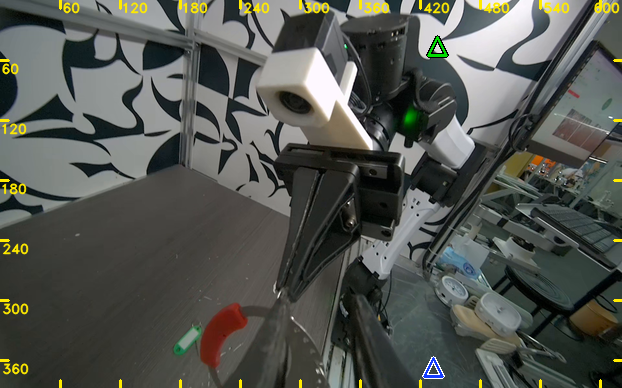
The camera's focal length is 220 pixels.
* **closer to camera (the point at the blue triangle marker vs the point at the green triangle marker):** The point at the blue triangle marker.
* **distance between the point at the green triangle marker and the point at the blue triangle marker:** 29.5 in.
